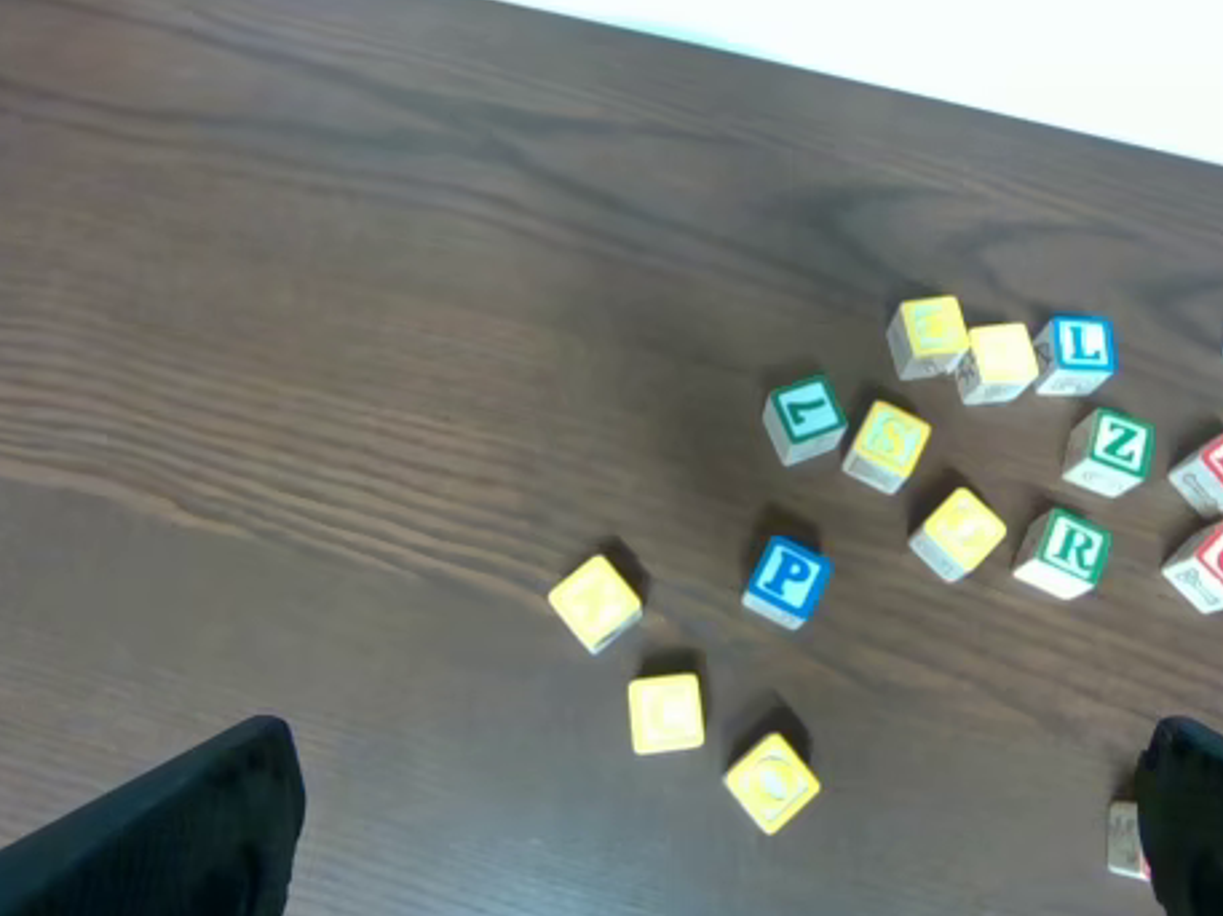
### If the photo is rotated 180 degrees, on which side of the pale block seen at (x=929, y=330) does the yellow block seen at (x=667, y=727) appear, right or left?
Right.

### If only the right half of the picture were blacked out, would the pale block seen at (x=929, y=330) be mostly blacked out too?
Yes.

